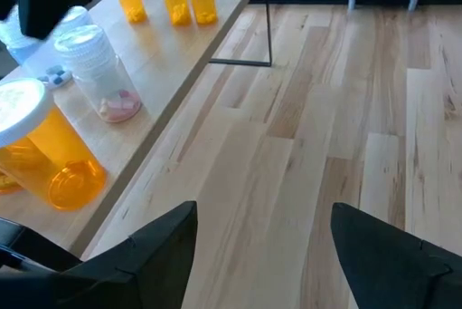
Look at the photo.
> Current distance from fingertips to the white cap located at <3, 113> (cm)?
~12.9 centimetres.
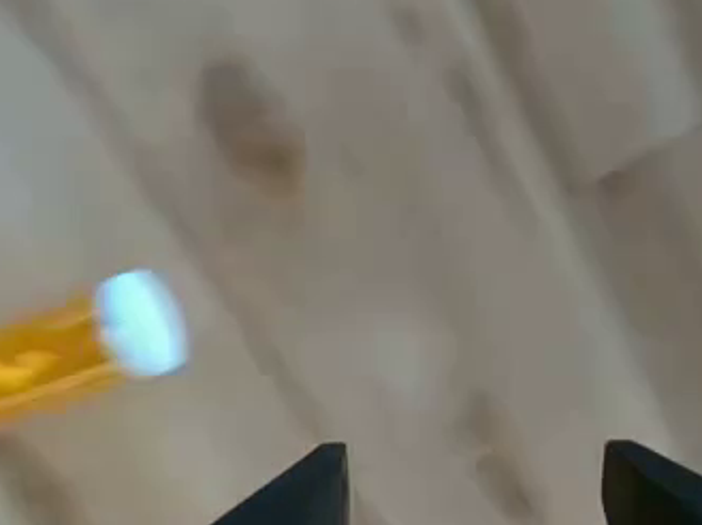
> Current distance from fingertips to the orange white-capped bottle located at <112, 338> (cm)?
~11.4 centimetres.
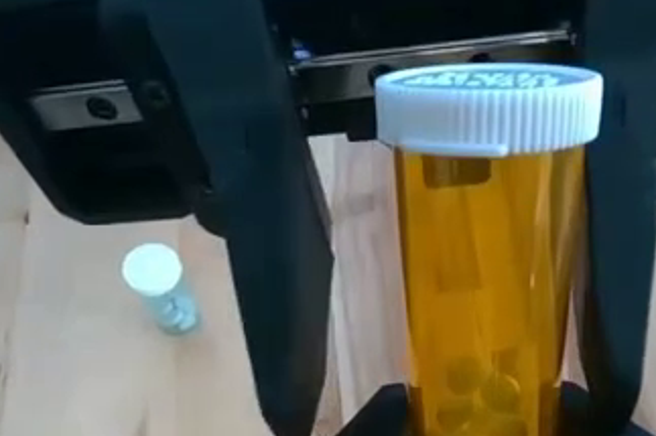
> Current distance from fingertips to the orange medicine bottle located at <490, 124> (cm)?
~5.1 centimetres.
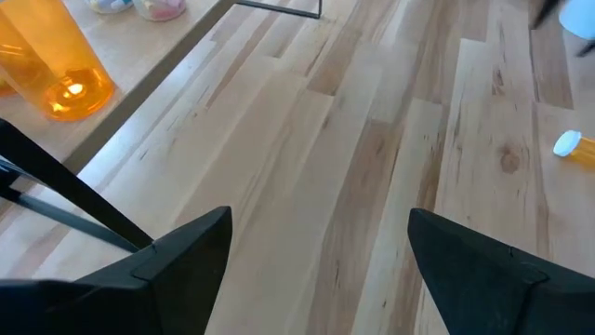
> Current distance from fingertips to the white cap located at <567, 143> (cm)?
~33.0 centimetres.
